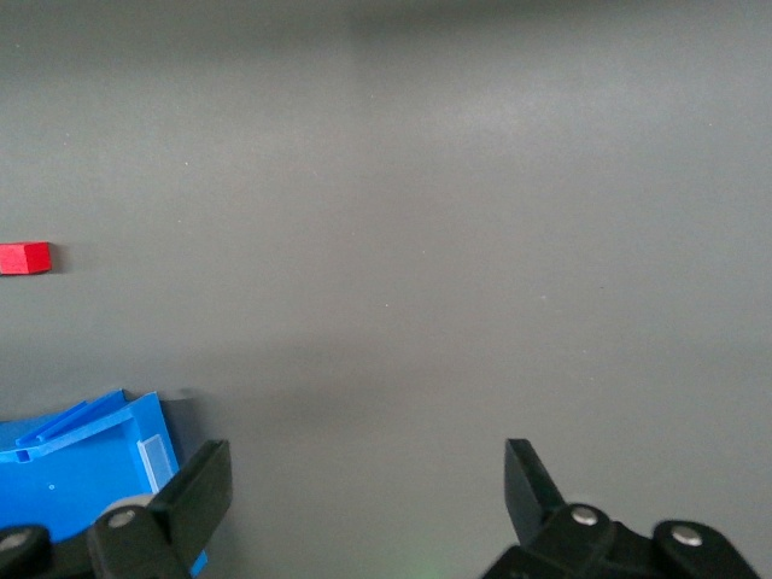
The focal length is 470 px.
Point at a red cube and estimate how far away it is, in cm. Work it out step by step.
Location: (22, 258)
Edges: (25, 243), (25, 274)
Size in pixels = 274 − 243 = 31 px
True size ≈ 3.8 cm
Distance = focal length × true size ÷ size in pixels = 470 × 3.8 ÷ 31 = 57.6 cm
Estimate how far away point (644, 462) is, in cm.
60.3
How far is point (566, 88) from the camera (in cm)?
51.7
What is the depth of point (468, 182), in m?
0.543
